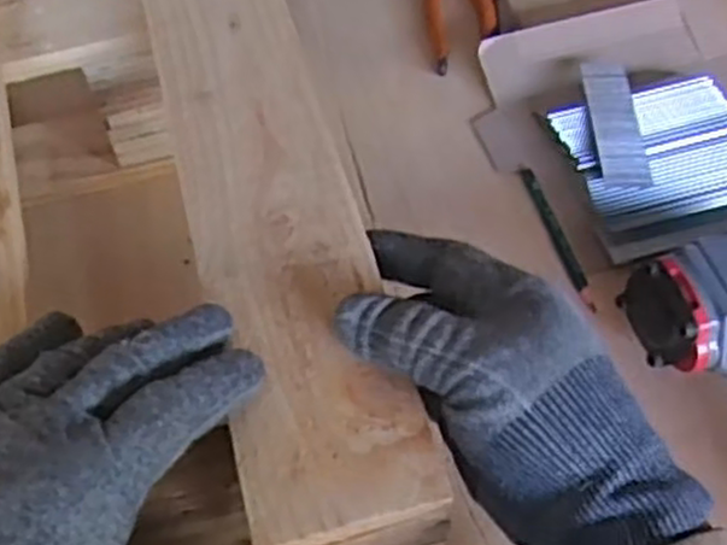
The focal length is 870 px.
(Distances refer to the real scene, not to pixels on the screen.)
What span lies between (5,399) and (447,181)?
1.093 feet

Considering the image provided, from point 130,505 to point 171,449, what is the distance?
23 mm

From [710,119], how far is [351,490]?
0.369 meters

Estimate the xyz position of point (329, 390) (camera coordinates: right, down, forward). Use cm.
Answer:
(-1.4, 4.7, 34.8)

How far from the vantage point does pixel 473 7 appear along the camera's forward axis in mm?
637

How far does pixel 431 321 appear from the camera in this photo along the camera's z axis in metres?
0.338

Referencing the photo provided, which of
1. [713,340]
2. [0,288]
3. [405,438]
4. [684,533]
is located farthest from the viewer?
[713,340]

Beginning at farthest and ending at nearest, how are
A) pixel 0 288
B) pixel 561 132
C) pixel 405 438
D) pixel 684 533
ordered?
1. pixel 561 132
2. pixel 0 288
3. pixel 405 438
4. pixel 684 533

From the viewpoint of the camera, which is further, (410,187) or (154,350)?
(410,187)

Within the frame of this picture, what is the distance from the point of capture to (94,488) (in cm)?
27.9

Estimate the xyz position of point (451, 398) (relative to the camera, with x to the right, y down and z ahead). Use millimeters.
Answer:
(33, 47, 332)

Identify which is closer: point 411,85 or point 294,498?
point 294,498

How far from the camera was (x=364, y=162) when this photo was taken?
57.5 cm

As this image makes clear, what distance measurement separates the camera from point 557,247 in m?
0.535

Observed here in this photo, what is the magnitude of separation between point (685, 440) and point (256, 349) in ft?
0.849

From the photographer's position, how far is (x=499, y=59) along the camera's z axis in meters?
0.600

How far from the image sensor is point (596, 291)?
52.0cm

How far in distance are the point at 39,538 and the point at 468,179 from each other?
1.214 ft

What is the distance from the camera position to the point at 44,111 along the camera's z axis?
23.25 inches

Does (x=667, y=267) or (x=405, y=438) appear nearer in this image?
(x=405, y=438)

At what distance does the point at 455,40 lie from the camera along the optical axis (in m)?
0.622

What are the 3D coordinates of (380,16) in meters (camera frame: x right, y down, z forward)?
(0.012, -0.190, 0.644)

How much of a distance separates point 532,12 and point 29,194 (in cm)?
37.9
